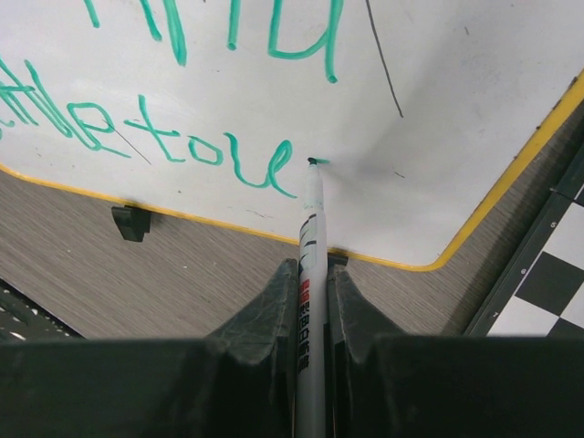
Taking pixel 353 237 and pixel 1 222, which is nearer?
pixel 353 237

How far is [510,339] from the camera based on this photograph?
34 millimetres

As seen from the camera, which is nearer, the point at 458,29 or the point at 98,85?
the point at 458,29

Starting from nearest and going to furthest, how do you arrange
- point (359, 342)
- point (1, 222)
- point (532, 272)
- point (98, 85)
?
point (359, 342), point (98, 85), point (532, 272), point (1, 222)

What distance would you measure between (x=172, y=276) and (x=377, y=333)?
254mm

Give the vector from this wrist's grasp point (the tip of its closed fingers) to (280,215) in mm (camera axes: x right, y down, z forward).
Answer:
(-15, -22, 82)

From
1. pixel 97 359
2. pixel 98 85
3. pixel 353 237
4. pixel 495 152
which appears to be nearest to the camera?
pixel 97 359

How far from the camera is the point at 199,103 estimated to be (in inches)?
6.57

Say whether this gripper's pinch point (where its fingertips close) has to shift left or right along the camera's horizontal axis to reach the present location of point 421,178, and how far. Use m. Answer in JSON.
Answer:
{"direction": "right", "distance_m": 0.047}

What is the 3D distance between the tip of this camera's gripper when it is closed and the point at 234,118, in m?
0.07

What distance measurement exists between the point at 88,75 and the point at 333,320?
148 millimetres

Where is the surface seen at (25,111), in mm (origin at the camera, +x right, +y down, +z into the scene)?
(-134, -54, 209)

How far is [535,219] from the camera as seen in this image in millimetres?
257

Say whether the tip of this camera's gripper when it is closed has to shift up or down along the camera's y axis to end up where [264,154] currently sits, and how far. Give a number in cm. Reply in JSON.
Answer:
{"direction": "up", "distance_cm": 5.0}

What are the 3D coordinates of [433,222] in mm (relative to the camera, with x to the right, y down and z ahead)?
(70, 2, 190)

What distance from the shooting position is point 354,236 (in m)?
0.23

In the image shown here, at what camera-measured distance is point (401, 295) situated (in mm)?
286

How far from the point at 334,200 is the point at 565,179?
152mm

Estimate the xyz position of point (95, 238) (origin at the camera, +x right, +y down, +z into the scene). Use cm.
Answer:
(-14.9, 1.5, 31.3)

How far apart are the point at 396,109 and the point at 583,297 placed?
0.690ft

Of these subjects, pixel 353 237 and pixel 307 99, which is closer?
pixel 307 99

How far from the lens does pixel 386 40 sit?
0.12m

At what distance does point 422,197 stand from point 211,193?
0.388 feet

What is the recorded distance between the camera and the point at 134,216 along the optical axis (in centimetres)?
26.7

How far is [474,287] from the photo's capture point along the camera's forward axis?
276 millimetres

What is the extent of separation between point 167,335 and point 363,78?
0.881 feet

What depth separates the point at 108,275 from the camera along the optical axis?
31.9 centimetres
